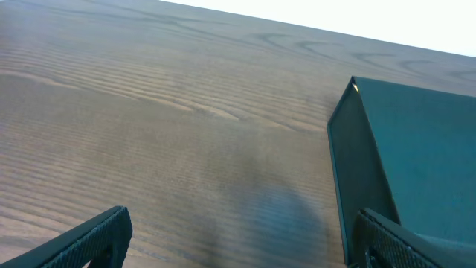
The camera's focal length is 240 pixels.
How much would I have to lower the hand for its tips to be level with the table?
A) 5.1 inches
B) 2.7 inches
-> A) 5.1 inches
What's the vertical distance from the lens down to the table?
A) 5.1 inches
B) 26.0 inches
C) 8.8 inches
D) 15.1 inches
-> C) 8.8 inches
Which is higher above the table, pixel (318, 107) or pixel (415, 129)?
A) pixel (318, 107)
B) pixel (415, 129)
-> B) pixel (415, 129)
